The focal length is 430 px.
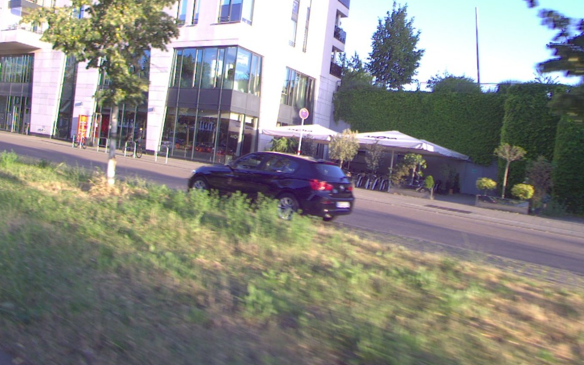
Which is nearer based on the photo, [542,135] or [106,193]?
[106,193]

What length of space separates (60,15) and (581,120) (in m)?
8.93

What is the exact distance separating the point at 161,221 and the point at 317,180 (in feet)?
10.6

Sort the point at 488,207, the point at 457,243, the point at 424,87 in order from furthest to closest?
the point at 424,87 > the point at 488,207 > the point at 457,243

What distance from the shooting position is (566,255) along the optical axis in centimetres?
928

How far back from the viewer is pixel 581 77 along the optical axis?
4.16 m

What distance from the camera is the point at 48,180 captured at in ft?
32.4

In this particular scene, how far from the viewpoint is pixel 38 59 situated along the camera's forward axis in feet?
121

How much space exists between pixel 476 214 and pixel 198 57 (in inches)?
758

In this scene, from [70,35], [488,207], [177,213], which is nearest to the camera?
[177,213]

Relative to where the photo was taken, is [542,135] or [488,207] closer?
[488,207]

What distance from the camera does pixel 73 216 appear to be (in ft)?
22.0

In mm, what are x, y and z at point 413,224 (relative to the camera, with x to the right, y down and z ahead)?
(3311, 1092, 11431)

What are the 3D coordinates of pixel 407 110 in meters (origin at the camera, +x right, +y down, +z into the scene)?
(8.55, -5.08, 30.89)

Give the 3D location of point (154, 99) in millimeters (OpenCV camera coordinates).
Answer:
(-9122, -5325, 28632)

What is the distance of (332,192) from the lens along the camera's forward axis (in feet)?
28.4

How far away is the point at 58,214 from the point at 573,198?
22502 mm

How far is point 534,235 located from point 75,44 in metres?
12.3

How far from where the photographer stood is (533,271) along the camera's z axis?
7198 mm

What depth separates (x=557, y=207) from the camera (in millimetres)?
18476

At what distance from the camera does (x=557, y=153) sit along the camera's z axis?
21.0 metres

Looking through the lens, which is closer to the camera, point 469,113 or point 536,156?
point 536,156

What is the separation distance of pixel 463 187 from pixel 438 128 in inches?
171
